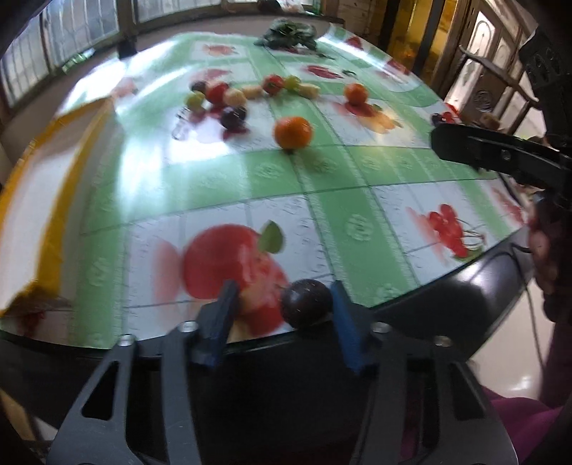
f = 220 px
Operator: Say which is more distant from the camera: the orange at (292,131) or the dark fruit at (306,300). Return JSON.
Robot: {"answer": "orange"}
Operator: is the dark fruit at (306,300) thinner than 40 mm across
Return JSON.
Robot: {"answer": true}
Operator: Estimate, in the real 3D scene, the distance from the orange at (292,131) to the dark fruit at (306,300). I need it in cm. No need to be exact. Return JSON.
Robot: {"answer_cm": 14}
